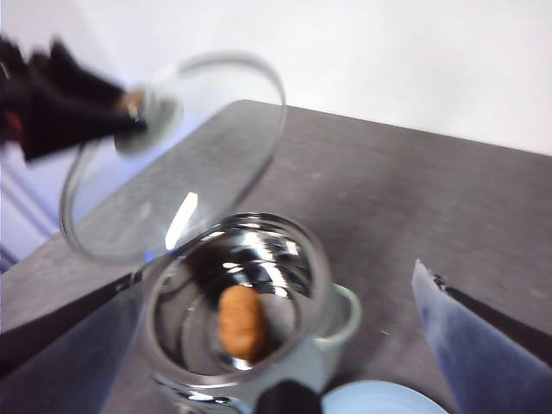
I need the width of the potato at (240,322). 5.8 centimetres.
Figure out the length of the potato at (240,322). 9.0 centimetres.
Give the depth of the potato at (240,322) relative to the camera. 45.9 centimetres.
